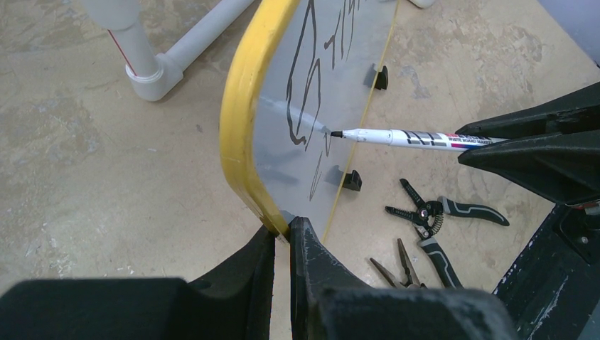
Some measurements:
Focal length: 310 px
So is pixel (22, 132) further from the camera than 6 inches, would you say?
yes
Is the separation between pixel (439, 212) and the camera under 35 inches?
yes
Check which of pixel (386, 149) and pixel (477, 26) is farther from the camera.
pixel (477, 26)
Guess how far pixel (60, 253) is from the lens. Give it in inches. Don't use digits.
eleven inches
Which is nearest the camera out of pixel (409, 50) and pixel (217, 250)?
pixel (217, 250)
